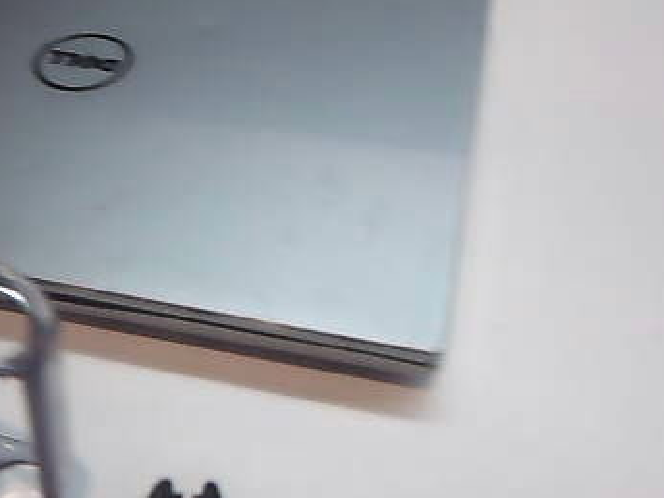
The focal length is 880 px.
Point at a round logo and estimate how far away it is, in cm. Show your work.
Position in the image: (78, 62)
Edges: (33, 61), (132, 61)
Size in pixels = 132 − 33 = 99 px
Real size ≈ 4.0 cm
Distance from the camera = focal length × real size ÷ size in pixels = 880 × 4.0 ÷ 99 = 35.6 cm
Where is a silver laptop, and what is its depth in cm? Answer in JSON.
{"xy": [207, 136], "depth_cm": 32.9}
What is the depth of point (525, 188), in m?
0.339
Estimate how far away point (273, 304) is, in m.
0.272
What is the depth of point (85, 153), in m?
0.322
